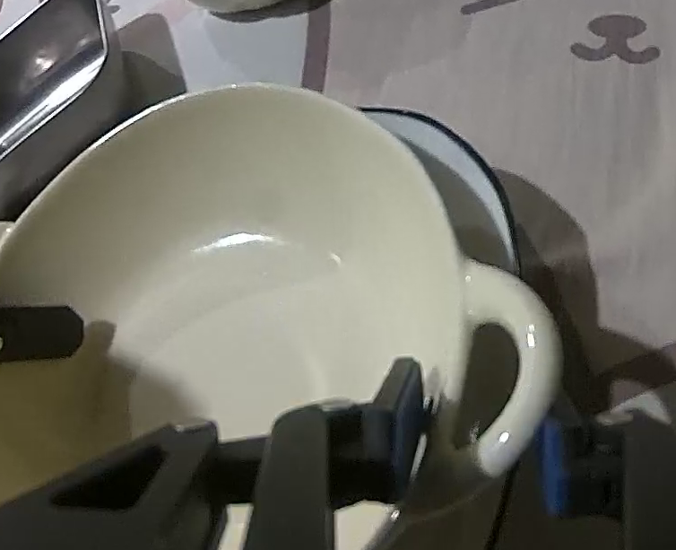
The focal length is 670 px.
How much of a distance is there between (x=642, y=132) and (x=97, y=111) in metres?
0.242

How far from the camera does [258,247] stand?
0.220 m

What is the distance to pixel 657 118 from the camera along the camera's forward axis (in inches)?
8.80

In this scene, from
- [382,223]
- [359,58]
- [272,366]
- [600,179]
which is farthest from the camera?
[359,58]

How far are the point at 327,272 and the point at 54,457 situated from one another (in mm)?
114

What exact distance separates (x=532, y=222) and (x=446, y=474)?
0.131 m

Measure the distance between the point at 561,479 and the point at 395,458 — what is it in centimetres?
2.5

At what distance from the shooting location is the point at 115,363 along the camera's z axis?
229 millimetres

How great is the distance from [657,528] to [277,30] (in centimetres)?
30.2

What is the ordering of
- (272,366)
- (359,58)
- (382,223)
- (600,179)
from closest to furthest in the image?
1. (382,223)
2. (272,366)
3. (600,179)
4. (359,58)

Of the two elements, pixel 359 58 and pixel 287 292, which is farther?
pixel 359 58

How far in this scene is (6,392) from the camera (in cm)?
20.6

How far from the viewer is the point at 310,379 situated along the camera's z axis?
0.194 m

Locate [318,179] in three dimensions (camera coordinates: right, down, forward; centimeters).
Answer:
(-0.6, -2.8, 19.9)

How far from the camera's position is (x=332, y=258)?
0.670ft

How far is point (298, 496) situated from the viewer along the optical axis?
76 millimetres

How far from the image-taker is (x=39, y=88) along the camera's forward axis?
37.1 cm

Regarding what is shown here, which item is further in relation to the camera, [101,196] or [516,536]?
[101,196]

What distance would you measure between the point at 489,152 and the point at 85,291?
15.8cm

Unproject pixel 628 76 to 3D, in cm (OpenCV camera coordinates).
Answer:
(11.2, -7.8, 23.6)

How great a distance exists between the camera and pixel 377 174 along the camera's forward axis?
0.178 meters

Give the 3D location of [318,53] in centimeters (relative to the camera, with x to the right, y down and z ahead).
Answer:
(-1.1, -10.2, 30.0)

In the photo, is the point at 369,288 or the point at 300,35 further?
the point at 300,35
